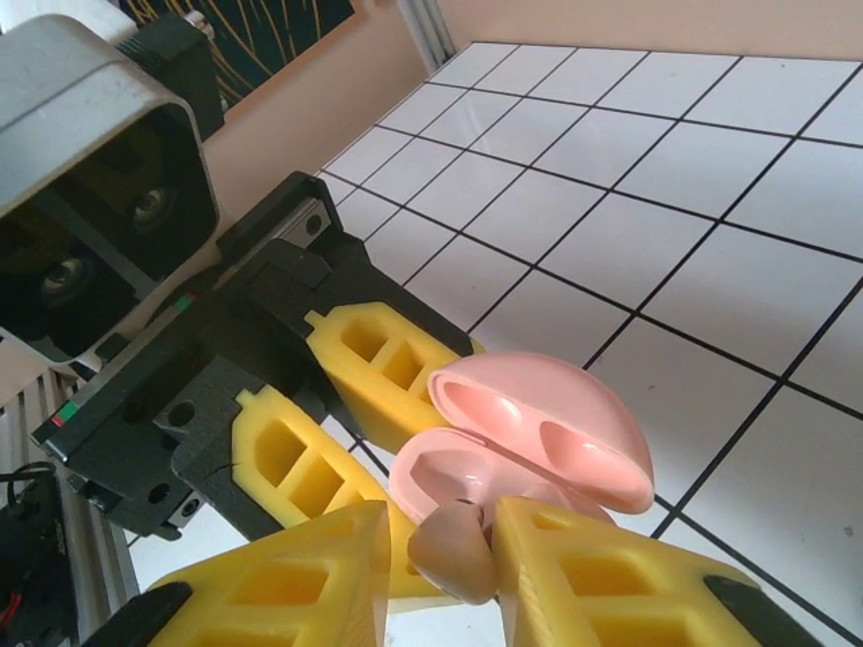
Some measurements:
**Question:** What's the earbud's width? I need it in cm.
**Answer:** 1.3 cm

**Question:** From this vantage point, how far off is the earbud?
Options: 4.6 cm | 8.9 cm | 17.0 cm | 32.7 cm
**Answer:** 8.9 cm

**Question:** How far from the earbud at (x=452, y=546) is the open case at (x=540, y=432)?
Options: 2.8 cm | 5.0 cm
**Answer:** 2.8 cm

